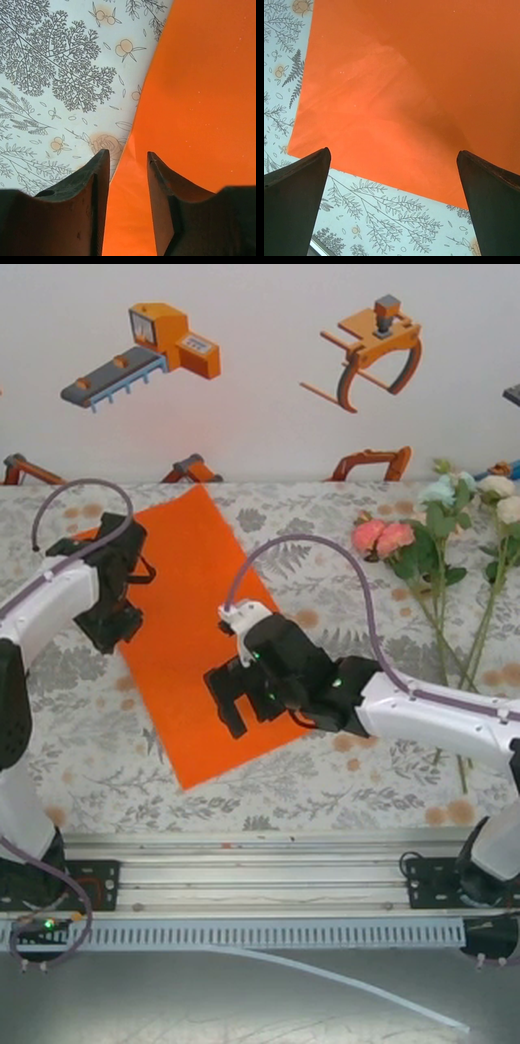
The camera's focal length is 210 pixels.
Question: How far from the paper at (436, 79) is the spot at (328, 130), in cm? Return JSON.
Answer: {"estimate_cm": 13.9}

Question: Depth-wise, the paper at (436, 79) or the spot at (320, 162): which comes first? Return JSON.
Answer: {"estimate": "spot at (320, 162)"}

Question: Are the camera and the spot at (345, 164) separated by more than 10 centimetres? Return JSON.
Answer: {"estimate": true}

